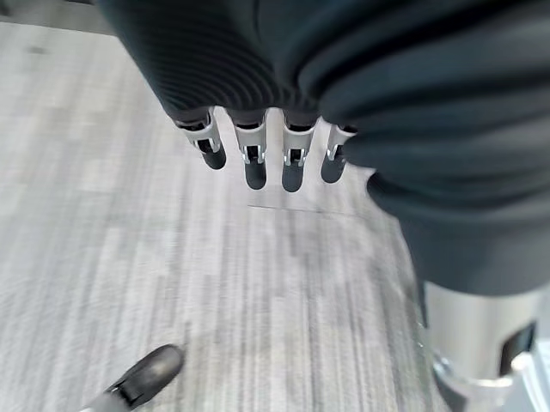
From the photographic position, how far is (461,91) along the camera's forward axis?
0.156ft

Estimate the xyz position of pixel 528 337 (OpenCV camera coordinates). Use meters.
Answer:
(0.059, 0.028, 0.064)

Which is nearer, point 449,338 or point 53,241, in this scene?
point 449,338

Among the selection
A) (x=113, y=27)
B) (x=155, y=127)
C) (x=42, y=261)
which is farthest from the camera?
(x=155, y=127)

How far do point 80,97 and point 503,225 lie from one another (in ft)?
2.807

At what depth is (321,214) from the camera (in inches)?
26.28

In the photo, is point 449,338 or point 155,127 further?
point 155,127

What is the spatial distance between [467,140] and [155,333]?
0.591m

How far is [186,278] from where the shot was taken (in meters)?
0.559

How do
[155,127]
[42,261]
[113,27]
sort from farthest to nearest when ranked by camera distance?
1. [155,127]
2. [42,261]
3. [113,27]

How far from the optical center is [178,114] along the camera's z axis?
3.87 inches

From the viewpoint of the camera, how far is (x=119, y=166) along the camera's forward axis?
0.612 m

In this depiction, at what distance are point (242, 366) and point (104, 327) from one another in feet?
0.890

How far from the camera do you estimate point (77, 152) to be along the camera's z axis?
60.4 centimetres

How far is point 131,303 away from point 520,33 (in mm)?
616

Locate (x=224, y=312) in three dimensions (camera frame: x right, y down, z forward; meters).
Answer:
(-0.117, 0.188, 0.551)

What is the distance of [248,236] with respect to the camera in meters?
0.612

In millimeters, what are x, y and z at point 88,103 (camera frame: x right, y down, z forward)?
(-468, -287, 649)

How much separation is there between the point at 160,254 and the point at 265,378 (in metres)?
0.330

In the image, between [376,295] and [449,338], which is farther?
[376,295]

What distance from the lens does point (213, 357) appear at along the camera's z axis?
52.3 centimetres

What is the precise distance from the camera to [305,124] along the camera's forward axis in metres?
0.122

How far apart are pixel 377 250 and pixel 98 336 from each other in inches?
24.25
